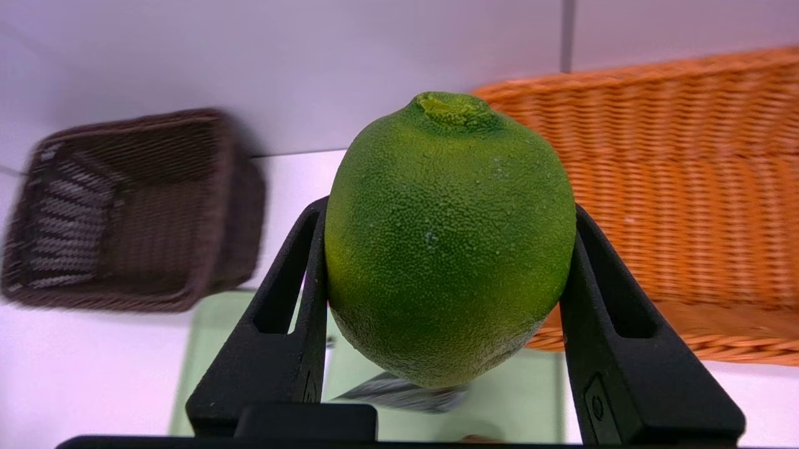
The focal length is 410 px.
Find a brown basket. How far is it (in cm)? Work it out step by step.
Location: (134, 236)
Endpoints: (17, 202), (262, 214)
Apparent span = sqrt((262 - 17)^2 + (214 - 202)^2) = 245 px
Physical span: about 28.9 cm
Depth = focal length * physical span / apparent span = 410 * 28.9 / 245 = 48.4 cm
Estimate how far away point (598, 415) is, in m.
0.081
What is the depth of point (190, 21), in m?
0.288
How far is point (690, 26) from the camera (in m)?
0.249
